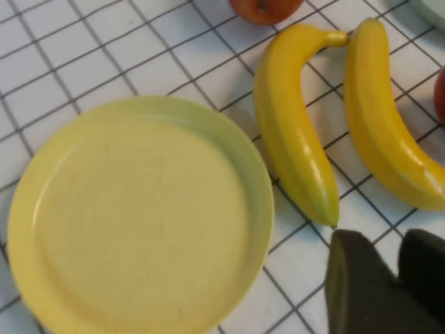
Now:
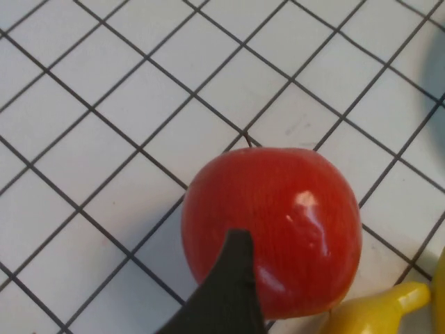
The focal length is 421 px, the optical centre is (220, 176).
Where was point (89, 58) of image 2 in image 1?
out of view
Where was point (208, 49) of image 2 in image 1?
out of view
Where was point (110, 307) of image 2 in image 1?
[164, 28]
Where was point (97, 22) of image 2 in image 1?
out of view
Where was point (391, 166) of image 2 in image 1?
out of view
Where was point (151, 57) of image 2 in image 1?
out of view
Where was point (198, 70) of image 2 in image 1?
out of view
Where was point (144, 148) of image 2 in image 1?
out of view
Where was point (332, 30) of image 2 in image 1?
out of view
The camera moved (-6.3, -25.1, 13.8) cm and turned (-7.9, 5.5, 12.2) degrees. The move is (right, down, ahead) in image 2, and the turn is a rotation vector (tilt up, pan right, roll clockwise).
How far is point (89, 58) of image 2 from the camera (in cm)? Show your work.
Match in image 1: out of view, so can't triangulate
Estimated depth ~ 29.5 cm
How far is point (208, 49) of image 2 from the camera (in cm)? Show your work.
Match in image 1: out of view, so can't triangulate
Estimated depth ~ 29.7 cm
